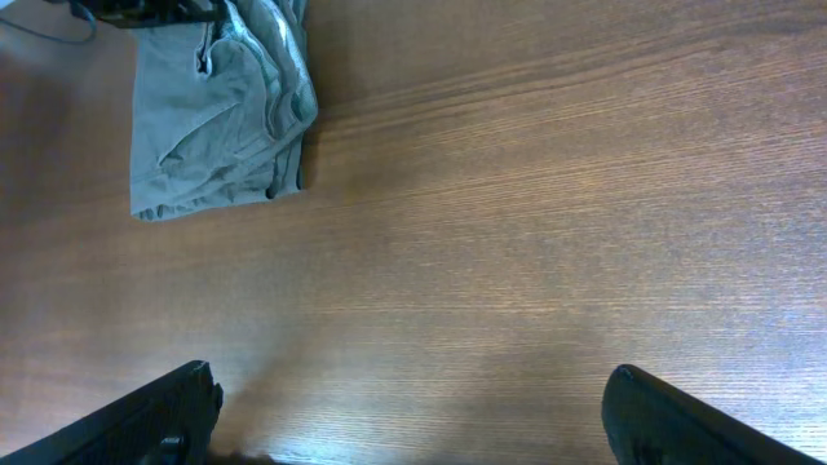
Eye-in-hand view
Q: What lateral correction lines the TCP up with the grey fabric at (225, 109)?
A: left by 7.8 inches
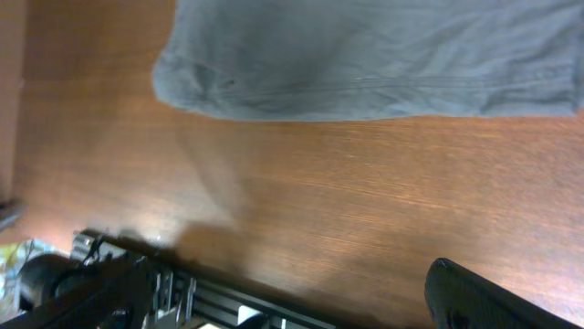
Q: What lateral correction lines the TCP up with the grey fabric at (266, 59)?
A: left by 1.3 inches
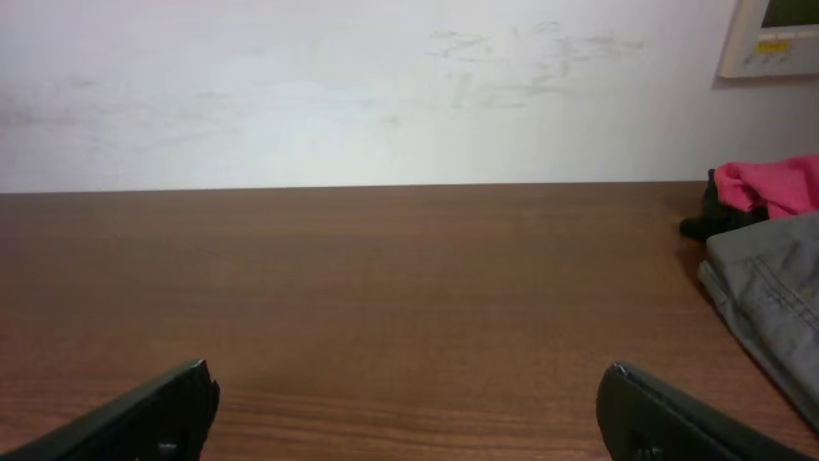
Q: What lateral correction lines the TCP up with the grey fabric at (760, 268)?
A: right by 11.6 inches
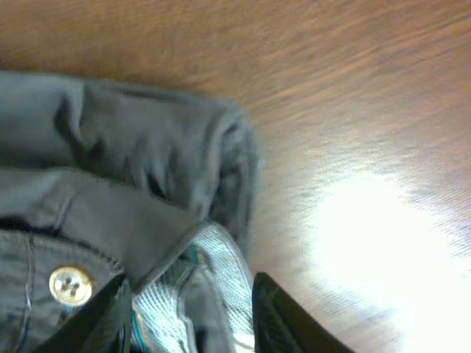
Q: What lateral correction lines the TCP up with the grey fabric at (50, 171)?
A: left by 2.7 inches
